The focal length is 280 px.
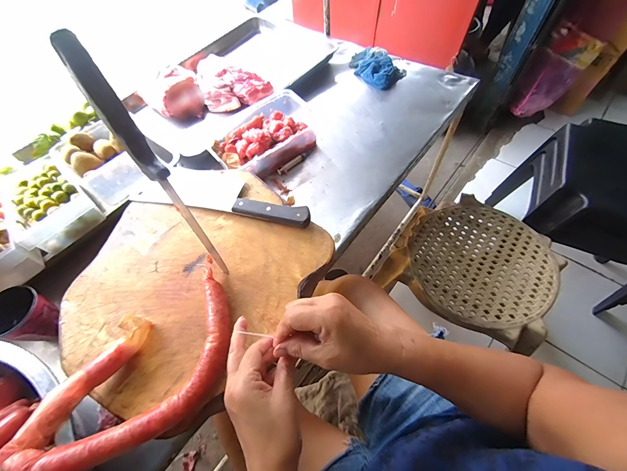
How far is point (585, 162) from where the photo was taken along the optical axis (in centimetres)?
78.8

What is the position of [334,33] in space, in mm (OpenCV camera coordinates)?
(118, -1115, 1557)

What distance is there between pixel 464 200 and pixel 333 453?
0.765 meters

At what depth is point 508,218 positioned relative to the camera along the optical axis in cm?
84.5

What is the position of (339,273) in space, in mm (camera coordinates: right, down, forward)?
(113, 164, 1201)

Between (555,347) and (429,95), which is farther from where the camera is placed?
(555,347)

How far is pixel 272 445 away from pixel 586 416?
0.276m

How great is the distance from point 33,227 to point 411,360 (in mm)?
682

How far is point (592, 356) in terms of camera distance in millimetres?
1012

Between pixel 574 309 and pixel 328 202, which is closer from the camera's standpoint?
pixel 328 202

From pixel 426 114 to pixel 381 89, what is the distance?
0.519 ft

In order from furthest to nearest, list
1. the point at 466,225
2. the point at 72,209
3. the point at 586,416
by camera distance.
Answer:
the point at 466,225, the point at 72,209, the point at 586,416

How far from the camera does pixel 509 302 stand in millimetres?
720

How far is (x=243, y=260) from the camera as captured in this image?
1.500 feet

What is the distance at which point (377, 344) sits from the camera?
0.288 m

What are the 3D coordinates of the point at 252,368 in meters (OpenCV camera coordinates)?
(-0.062, 0.135, 0.286)

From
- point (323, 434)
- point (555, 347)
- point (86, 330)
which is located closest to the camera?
point (86, 330)

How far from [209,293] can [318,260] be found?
6.58 inches

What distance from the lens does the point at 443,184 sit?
1.512 m

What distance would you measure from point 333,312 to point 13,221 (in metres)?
0.657

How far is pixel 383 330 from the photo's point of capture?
311mm

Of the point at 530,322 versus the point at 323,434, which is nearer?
the point at 323,434

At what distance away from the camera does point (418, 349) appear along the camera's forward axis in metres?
0.303
